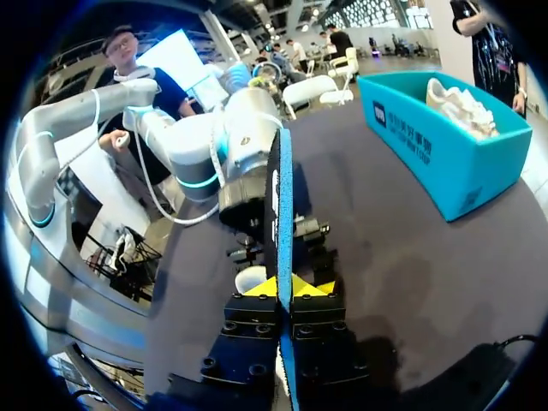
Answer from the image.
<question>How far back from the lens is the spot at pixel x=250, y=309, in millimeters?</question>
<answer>~76mm.</answer>
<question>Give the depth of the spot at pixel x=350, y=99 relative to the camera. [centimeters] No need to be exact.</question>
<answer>~161cm.</answer>
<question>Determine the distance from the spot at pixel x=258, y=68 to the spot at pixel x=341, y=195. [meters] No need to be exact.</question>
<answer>~3.01m.</answer>
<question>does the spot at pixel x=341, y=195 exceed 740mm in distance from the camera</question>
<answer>No.</answer>
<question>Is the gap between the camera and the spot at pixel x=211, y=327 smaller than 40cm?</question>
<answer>Yes.</answer>
